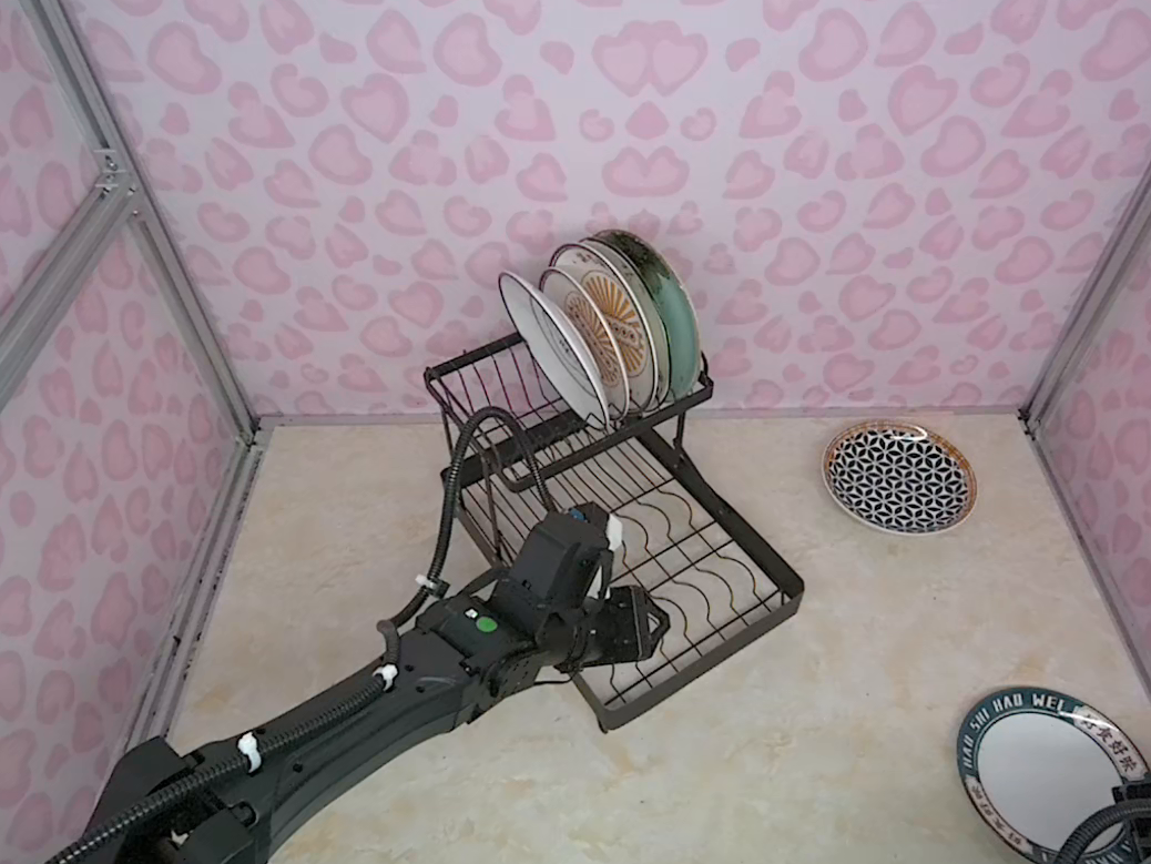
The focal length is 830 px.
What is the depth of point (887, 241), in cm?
104.9
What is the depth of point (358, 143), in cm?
95.2
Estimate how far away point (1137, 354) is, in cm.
106.0
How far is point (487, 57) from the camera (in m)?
0.888
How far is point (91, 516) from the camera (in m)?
0.931
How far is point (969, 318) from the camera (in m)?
1.139
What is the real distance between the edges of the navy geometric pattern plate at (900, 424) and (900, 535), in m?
0.173
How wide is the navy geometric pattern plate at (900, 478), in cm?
20.3
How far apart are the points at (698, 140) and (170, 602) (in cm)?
87.9
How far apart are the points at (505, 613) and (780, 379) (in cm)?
72.1
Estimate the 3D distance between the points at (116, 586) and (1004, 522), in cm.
111.5
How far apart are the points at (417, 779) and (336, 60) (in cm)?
77.2
